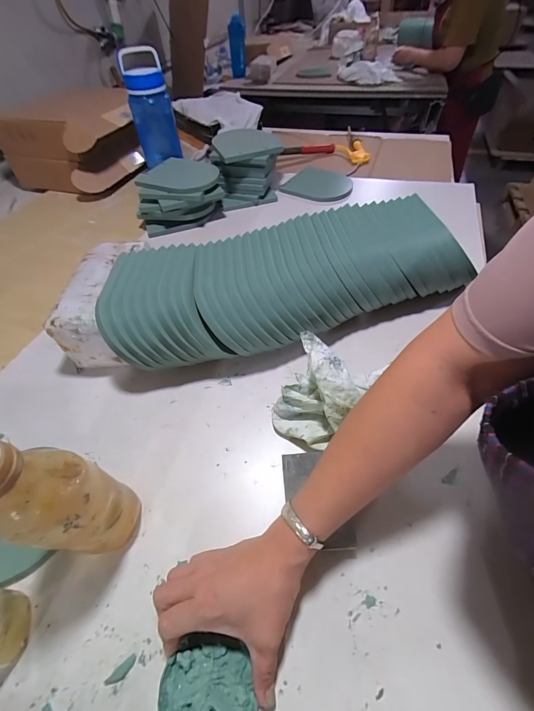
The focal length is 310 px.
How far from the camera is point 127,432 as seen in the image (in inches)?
17.09

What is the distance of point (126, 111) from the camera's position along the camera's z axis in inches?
35.63

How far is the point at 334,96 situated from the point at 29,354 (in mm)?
2142

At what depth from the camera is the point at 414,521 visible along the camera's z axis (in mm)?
346

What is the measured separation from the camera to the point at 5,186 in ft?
3.392

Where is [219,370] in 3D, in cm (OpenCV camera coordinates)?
(-7.4, 2.3, 48.7)

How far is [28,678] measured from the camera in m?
0.281

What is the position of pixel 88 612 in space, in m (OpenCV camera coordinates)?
(-0.177, 0.255, 0.310)

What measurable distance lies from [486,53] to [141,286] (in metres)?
2.319

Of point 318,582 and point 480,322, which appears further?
point 318,582

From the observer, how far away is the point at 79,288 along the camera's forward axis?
47.2cm

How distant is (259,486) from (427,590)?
0.197m

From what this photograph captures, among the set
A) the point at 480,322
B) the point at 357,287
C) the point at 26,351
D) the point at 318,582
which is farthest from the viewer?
the point at 26,351

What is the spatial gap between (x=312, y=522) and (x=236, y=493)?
0.128 meters

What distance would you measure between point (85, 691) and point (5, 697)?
0.230 feet

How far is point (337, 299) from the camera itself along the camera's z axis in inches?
18.52

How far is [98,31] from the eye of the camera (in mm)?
1288

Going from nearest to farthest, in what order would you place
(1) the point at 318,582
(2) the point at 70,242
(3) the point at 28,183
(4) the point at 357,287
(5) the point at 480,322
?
(5) the point at 480,322 < (1) the point at 318,582 < (4) the point at 357,287 < (2) the point at 70,242 < (3) the point at 28,183

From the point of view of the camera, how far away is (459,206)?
33.86 inches

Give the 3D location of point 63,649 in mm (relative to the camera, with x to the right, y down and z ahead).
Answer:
(-191, 276, 293)

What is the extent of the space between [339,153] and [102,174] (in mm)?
771

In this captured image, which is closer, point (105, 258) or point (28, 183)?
point (105, 258)
